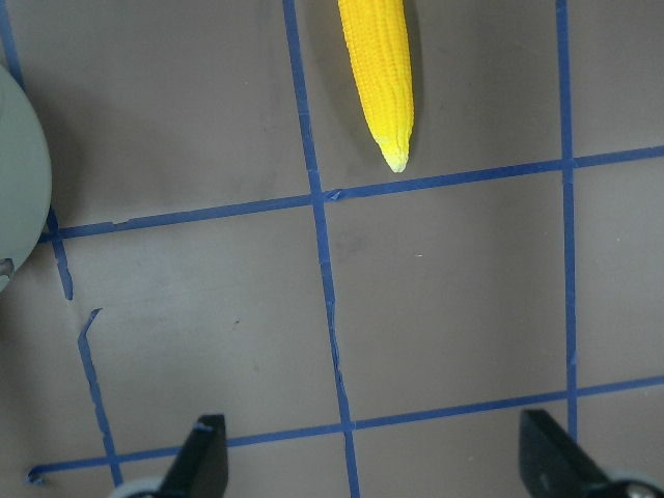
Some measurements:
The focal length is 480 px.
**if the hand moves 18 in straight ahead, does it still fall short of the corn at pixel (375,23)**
nope

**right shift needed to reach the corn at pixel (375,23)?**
yep

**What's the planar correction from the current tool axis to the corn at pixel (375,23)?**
right 0.7 in, up 8.3 in

